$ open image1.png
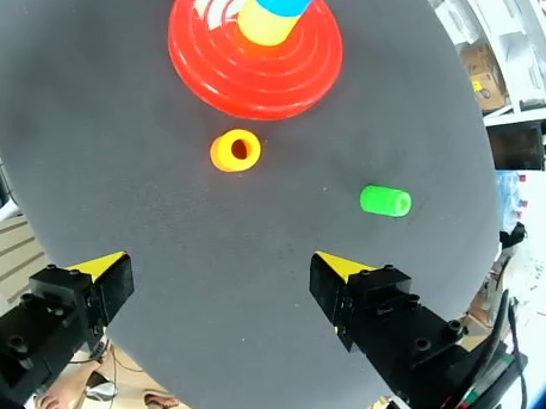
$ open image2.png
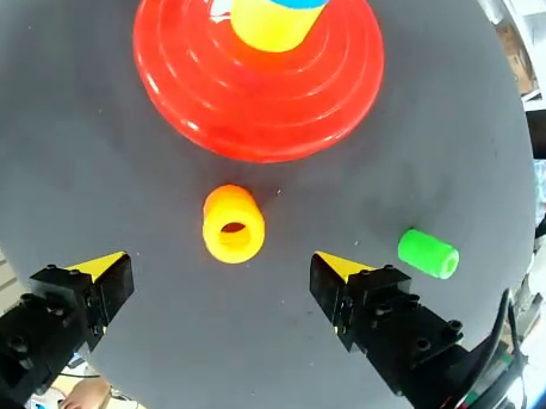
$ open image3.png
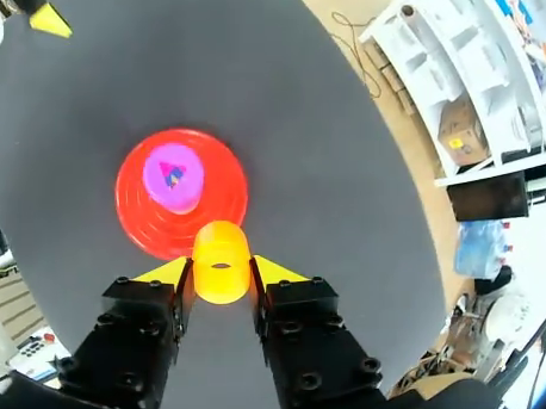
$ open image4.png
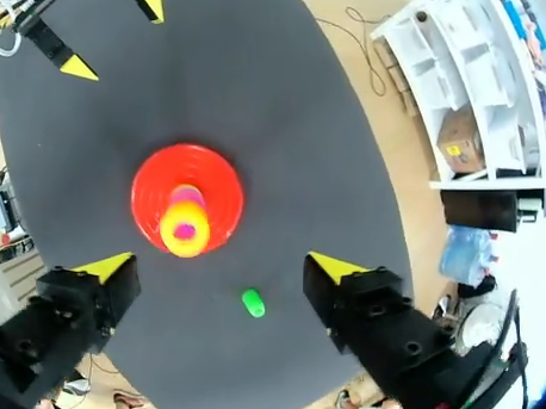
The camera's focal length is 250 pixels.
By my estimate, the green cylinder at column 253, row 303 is 15.3 inches from the camera.
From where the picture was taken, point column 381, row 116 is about 54.0 inches away.
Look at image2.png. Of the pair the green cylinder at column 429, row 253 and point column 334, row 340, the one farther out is point column 334, row 340.
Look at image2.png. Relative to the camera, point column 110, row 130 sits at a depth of 5.2 inches.
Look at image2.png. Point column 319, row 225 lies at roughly 6.9 inches from the camera.
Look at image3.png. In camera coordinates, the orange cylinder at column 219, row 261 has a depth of 3.8 inches.
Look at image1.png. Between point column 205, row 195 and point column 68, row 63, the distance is 7.3 inches.
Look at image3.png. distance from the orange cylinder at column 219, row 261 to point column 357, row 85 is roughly 17.1 inches
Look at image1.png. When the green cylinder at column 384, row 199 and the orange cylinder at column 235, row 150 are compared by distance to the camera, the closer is the orange cylinder.
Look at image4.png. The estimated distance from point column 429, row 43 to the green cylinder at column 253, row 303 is 62.3 inches.
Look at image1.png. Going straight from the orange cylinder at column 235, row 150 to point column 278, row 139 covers 2.6 inches.
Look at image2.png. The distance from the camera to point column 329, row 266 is 3.8 inches.
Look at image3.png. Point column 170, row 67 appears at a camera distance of 12.1 inches.
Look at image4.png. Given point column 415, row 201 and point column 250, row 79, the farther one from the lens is point column 415, row 201.
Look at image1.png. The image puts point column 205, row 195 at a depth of 8.3 inches.
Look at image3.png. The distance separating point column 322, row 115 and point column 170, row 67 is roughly 9.8 inches.
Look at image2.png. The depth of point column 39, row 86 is 4.3 inches.
